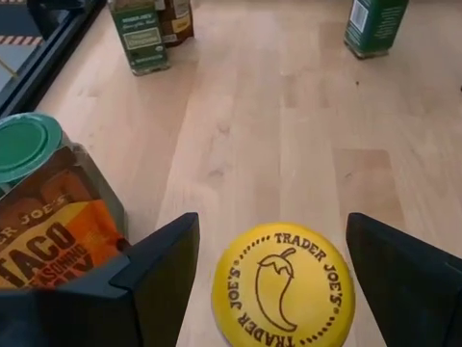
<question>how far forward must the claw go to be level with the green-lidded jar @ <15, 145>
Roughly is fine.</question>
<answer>About 0.05m</answer>
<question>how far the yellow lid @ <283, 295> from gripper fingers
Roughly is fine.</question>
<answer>About 0.02m</answer>
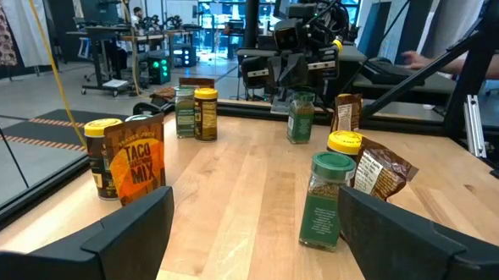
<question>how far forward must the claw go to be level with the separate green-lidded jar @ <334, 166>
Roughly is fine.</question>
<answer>About 0.16m</answer>
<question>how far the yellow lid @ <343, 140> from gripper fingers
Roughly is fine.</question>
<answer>About 0.27m</answer>
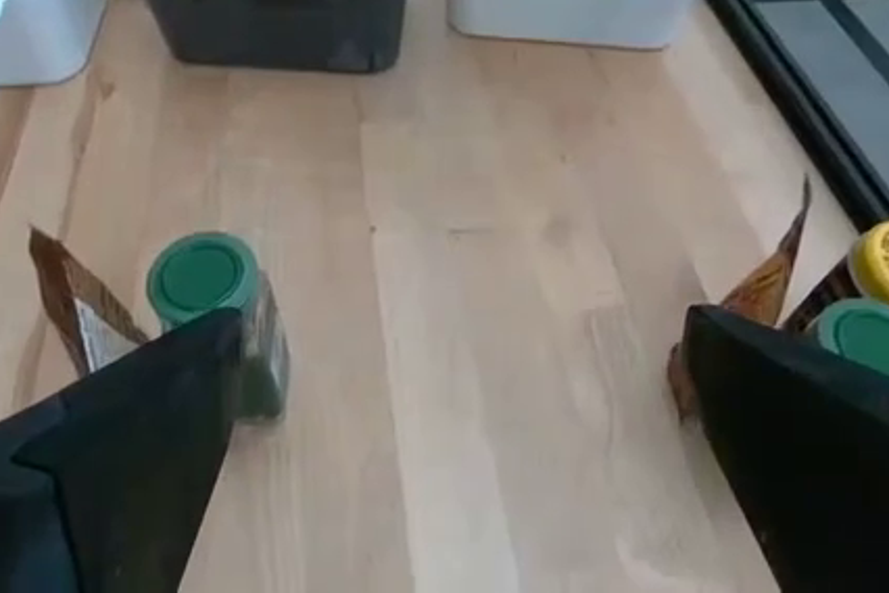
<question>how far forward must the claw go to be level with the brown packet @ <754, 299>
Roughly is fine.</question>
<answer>About 0.18m</answer>
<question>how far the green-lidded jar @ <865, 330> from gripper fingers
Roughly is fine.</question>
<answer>About 0.23m</answer>
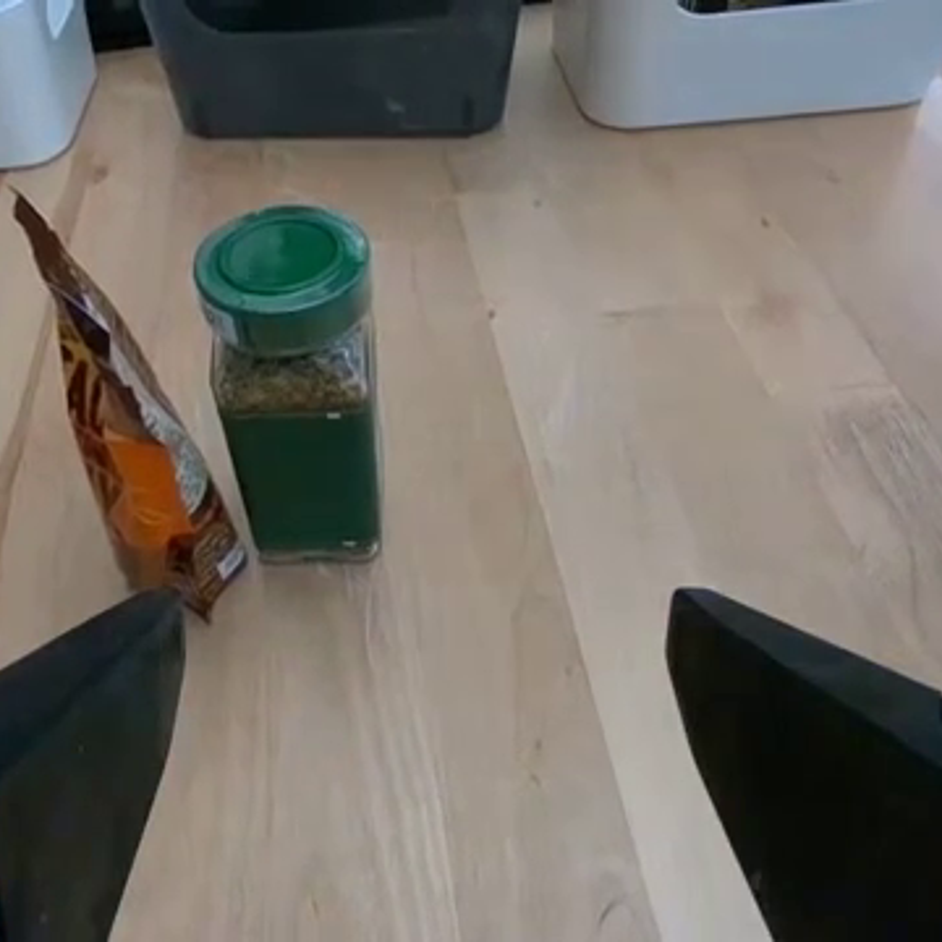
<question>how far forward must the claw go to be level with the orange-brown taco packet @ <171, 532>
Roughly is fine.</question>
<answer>About 0.12m</answer>
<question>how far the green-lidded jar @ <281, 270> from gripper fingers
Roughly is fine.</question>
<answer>About 0.13m</answer>
